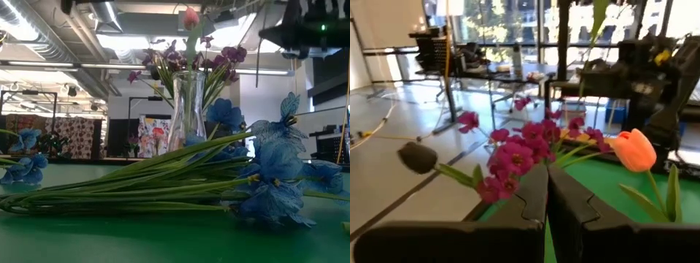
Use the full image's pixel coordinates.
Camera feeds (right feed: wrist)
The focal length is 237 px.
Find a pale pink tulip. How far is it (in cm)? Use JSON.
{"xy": [633, 149], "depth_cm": 23.9}
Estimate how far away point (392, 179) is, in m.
2.17
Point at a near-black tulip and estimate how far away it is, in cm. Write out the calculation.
Pixel: (418, 156)
Edge pixels: (400, 149), (435, 166)
Size in the image = √((435 − 400)² + (166 − 149)²) = 39 px
Actual size ≈ 4.5 cm
Distance = focal length × actual size / size in the image = 237 × 4.5 / 39 = 27.3 cm
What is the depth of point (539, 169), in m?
0.10
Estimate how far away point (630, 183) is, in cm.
64.7
